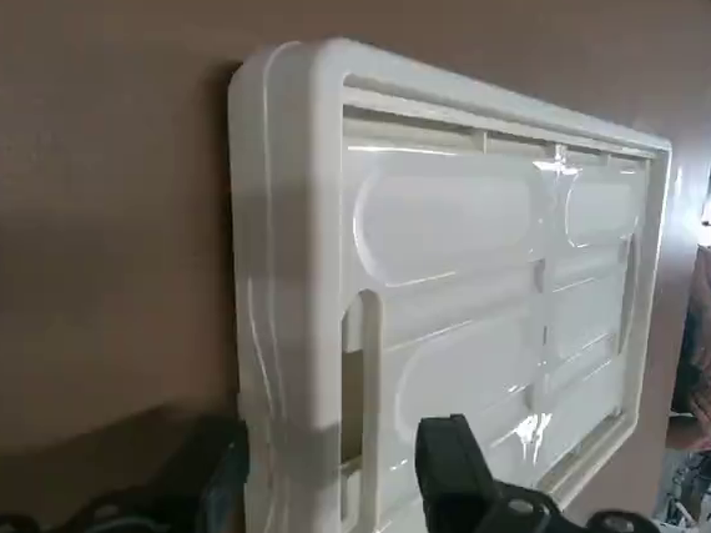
the point at <549, 467> camera distance (centimetres): 35
the point at <548, 201> camera distance (centimetres): 29
the point at <149, 312> camera distance (centimetres): 16
the point at <427, 246> camera distance (centimetres): 21
the point at <207, 398> camera distance (centimetres): 18
the point at <40, 159> camera distance (centimetres): 14
